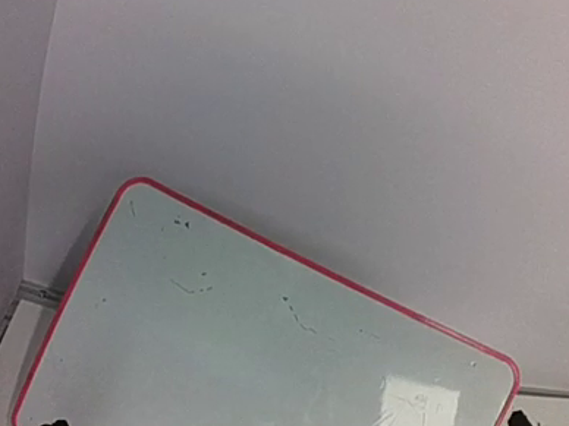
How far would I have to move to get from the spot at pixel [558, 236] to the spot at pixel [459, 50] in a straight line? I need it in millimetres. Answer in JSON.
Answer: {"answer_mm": 337}
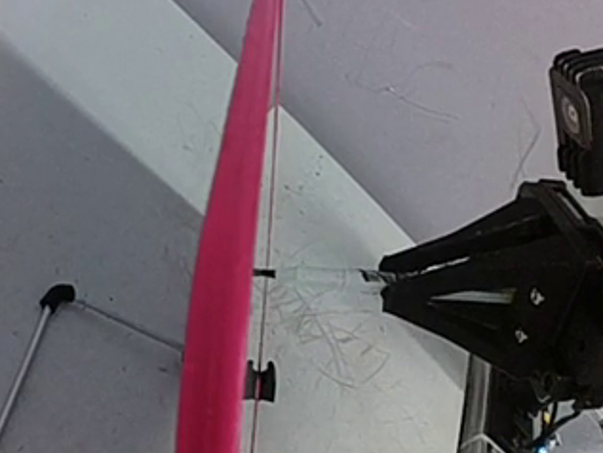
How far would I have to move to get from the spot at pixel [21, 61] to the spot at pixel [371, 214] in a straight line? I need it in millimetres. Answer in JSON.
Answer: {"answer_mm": 470}
